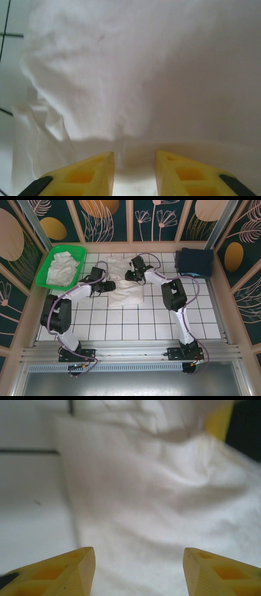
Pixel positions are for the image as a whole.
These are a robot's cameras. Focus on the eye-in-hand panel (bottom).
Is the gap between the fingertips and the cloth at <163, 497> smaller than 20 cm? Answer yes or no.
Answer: Yes.
